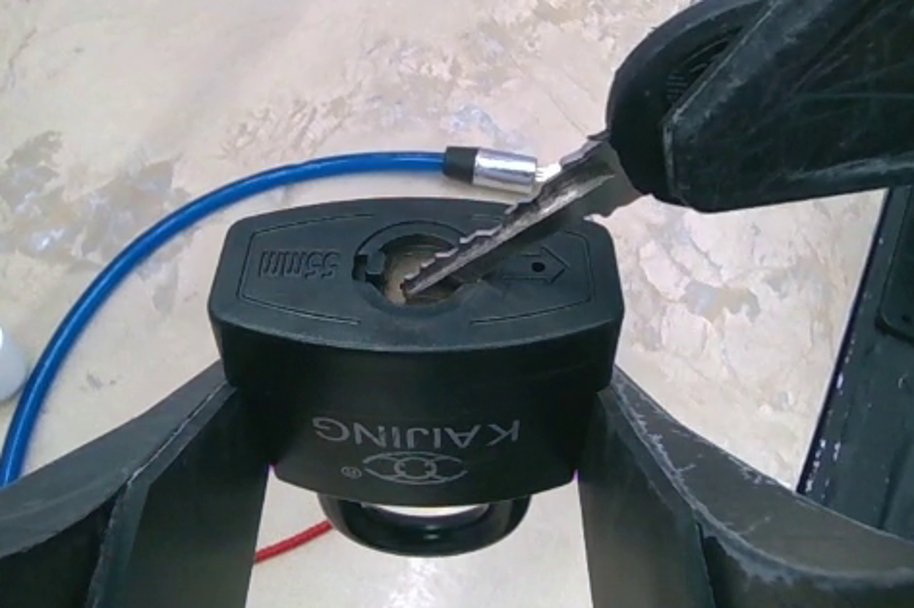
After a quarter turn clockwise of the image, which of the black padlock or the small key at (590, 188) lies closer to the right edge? the small key
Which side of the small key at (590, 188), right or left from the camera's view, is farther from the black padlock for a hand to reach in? right
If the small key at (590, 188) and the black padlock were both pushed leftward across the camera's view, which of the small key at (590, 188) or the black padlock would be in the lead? the black padlock
